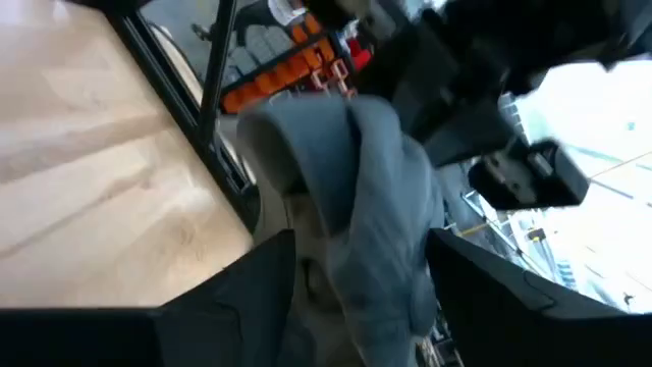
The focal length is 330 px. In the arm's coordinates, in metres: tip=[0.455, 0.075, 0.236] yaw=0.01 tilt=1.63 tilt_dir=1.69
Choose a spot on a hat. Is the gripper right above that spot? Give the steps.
Hat: at (356, 240)
Spot straight below the gripper: (358, 242)
Gap right in the image ≈ -0.007 m
Gap up in the image ≈ -0.014 m
Image right, in the arm's axes = (cos(yaw), sin(yaw)) = (cos(0.01), sin(0.01)) = (1.000, 0.010)
Image up, in the arm's axes = (-sin(yaw), cos(yaw)) = (-0.010, 1.000)
Move = gap right · image right + gap up · image up = -0.007 · (1.000, 0.010) + (-0.014) · (-0.010, 1.000) = (-0.007, -0.014) m
New position = tip + move = (0.455, 0.075) + (-0.007, -0.014) = (0.448, 0.061) m
Length of the move = √((-0.007)² + (-0.014)²) = 0.016 m
Lined up (within 0.02 m)? 0.016 < 0.02, so yes
